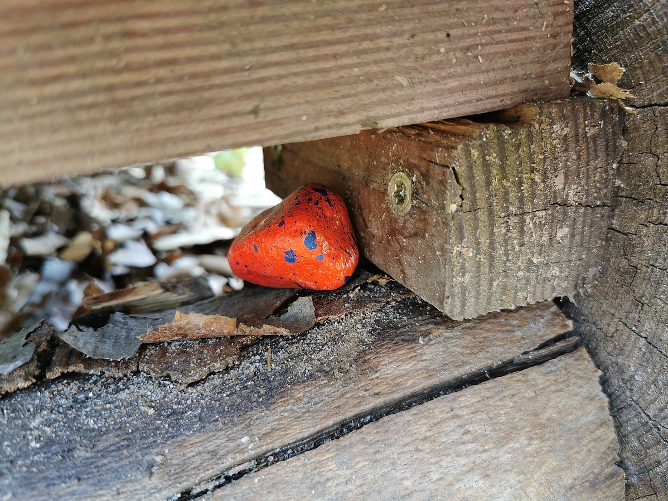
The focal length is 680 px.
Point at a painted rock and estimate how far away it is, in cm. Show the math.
Position in the image: (298, 242)
Opposite edges: (230, 264), (351, 228)
Size in the image = sqrt((351 - 230)^2 + (264 - 228)^2) = 126 px
Real size ≈ 3.4 cm
Depth = focal length * real size / size in the image = 680 * 3.4 / 126 = 18.3 cm
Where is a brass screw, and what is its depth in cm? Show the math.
Position in the image: (400, 193)
Opposite edges: (400, 171), (401, 215)
Size in the image = sqrt((401 - 400)^2 + (215 - 171)^2) = 44 px
Real size ≈ 1.1 cm
Depth = focal length * real size / size in the image = 680 * 1.1 / 44 = 17.0 cm
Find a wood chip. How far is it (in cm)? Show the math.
Position in the image: (608, 91)
Opposite edges: (589, 89), (634, 96)
Size in the image = sqrt((634 - 589)^2 + (96 - 89)^2) = 46 px
Real size ≈ 1.0 cm
Depth = focal length * real size / size in the image = 680 * 1.0 / 46 = 14.8 cm
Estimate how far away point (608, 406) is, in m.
0.176
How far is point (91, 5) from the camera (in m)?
0.111
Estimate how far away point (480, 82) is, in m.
0.145
